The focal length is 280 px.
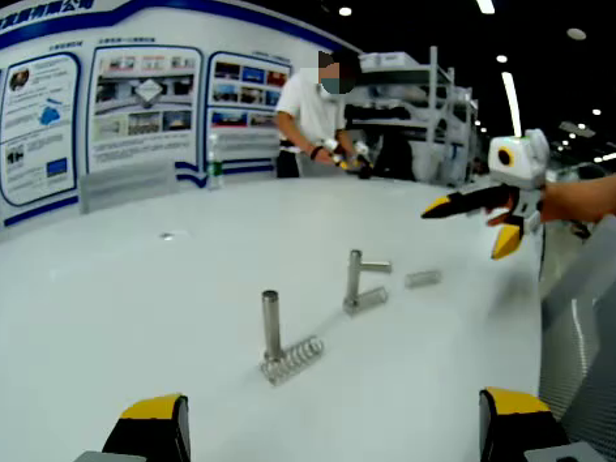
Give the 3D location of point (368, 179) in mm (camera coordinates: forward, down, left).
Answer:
(1557, -303, -345)

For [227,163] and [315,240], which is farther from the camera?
[227,163]

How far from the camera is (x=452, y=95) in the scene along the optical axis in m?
2.413

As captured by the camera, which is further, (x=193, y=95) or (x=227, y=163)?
(x=227, y=163)

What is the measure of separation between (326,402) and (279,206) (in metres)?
0.617

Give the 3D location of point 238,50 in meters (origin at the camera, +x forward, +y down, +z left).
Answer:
(2.099, -1.682, 0.660)

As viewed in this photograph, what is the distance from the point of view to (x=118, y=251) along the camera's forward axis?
1.373ft

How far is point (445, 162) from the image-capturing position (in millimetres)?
2690

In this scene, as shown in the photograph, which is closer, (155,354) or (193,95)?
(155,354)

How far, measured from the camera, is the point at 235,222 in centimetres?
58.2

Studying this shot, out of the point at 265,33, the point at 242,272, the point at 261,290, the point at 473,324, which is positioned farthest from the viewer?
the point at 265,33

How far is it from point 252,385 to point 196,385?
1.67 inches

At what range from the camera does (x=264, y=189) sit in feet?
3.407

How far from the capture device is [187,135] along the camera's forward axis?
2.045 metres

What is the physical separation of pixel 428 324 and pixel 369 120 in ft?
7.773

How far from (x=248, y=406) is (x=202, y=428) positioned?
3.5cm

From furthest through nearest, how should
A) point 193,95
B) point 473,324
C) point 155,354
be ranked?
point 193,95 → point 473,324 → point 155,354

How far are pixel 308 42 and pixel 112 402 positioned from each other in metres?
3.372

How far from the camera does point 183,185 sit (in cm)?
215.1

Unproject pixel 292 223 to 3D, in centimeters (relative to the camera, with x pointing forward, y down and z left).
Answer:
(58.0, -1.5, 3.1)

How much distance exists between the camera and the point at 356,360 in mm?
197

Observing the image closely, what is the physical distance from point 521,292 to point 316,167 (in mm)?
1401

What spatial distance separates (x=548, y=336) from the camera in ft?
0.733
